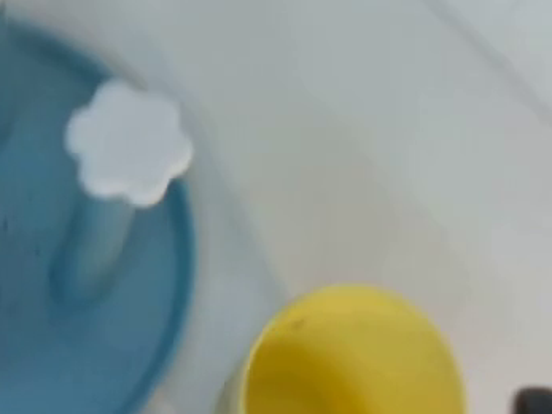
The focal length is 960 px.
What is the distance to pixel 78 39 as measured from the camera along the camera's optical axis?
1.363 feet

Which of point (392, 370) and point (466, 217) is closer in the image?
point (392, 370)

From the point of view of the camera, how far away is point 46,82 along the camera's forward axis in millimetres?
402

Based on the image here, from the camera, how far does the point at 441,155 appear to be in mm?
455

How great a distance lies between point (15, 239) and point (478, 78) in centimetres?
23.5

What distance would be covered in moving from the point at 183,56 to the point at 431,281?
0.490 ft

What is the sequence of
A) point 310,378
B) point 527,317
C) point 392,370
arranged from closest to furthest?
point 392,370, point 310,378, point 527,317

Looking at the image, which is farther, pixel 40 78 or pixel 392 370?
pixel 40 78

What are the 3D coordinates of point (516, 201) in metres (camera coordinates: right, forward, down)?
(0.113, 0.459, -0.003)

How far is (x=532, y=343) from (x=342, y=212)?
10.3 cm

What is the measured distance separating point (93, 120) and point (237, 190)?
0.169 metres

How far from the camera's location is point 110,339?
1.236 feet

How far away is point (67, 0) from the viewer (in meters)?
0.419

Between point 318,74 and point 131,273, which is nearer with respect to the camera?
point 131,273

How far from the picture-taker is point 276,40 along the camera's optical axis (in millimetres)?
446

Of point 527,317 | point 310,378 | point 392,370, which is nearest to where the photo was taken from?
point 392,370

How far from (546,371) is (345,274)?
3.95 inches

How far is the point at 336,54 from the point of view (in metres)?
0.454

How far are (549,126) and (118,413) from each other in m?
0.252

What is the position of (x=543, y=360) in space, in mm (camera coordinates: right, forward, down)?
(119, 436, 68)

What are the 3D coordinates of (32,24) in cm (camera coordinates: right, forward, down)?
(-10.4, 41.0, -7.8)

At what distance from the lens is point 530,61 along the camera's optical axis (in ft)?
1.540

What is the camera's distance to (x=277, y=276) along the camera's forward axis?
0.411 m
